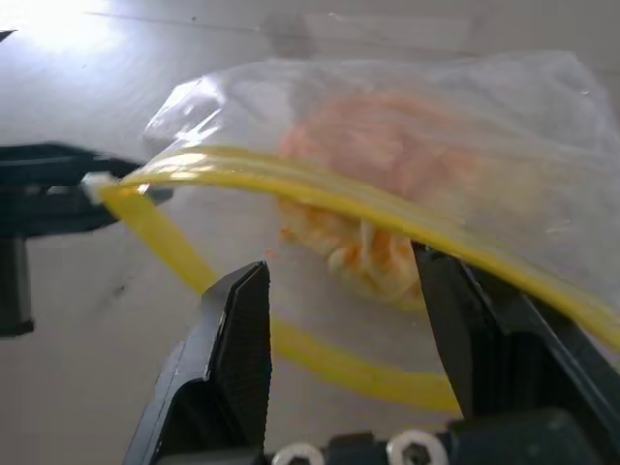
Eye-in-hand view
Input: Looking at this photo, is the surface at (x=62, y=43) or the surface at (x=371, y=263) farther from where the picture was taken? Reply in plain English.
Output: Farther: the surface at (x=62, y=43)
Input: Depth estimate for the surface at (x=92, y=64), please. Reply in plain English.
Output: 371mm or so.
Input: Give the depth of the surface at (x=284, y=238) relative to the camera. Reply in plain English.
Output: That's 176mm.
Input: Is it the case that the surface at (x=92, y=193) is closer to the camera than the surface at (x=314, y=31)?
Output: Yes
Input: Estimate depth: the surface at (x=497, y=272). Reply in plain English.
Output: It's 70mm away.
